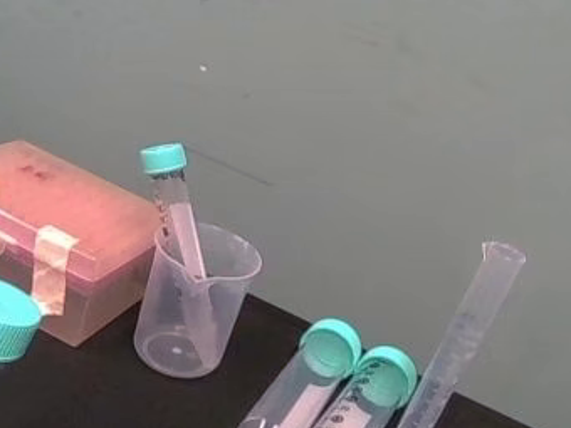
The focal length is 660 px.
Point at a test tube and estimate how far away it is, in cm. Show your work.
Pixel: (293, 401)
Opposite edges: (275, 380), (320, 411)
Size in pixels = sqrt((320 - 275)^2 + (411 - 380)^2) = 55 px
Physical size: about 2.8 cm
Depth = focal length * physical size / size in pixels = 660 * 2.8 / 55 = 33.6 cm
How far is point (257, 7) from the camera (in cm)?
64.1
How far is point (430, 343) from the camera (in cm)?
68.8
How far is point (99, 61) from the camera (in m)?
0.72
